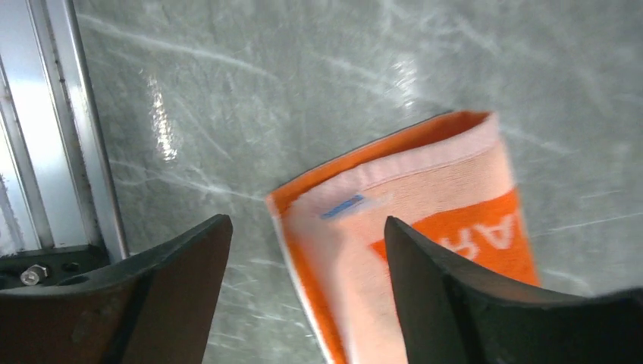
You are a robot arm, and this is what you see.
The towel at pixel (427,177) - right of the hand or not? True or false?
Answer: true
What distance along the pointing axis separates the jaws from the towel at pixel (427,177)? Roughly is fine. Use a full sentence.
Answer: Projected onto the approach axis, the distance from the fingertips to the towel at pixel (427,177) comes to 56mm.
